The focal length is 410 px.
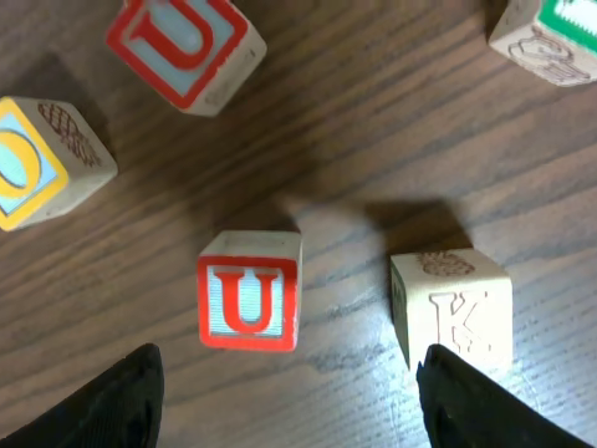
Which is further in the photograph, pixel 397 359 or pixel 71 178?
pixel 397 359

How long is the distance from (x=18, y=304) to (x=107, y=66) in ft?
0.33

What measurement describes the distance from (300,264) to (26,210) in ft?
0.28

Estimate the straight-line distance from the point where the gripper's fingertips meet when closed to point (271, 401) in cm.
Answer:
7.6

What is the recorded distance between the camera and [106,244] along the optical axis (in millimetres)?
150

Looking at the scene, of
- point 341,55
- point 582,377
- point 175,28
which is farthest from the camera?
point 582,377

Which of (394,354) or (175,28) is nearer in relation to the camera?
(175,28)

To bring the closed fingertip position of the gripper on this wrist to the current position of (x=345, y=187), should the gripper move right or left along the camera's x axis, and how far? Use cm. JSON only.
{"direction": "right", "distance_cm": 2.0}

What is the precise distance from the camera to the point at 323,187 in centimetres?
14.1

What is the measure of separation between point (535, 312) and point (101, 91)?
0.569 ft

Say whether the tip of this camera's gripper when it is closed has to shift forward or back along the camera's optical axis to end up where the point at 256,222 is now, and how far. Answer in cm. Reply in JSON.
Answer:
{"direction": "forward", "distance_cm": 5.0}

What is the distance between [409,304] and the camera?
0.12 metres

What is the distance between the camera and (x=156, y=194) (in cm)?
14.5

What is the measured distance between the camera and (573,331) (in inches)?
5.84

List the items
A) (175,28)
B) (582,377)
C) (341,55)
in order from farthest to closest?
1. (582,377)
2. (341,55)
3. (175,28)

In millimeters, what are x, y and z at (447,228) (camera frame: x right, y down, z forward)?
(52, 2, 142)

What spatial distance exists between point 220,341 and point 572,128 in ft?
0.43

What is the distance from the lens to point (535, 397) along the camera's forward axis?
6.10 inches

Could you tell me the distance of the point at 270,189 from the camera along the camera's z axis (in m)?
0.14

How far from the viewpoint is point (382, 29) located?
0.13 meters

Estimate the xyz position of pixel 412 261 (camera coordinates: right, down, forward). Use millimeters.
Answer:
(37, 12, 134)

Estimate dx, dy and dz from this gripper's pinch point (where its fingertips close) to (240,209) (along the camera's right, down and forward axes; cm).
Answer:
(-1.7, -3.9, 5.0)

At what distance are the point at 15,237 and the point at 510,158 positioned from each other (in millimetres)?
182

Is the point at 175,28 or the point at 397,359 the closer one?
the point at 175,28

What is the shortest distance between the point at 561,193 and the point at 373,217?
6.3cm

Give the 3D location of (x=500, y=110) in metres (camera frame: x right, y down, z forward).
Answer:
(0.066, -0.037, 0.133)

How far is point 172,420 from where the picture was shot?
16.6 centimetres
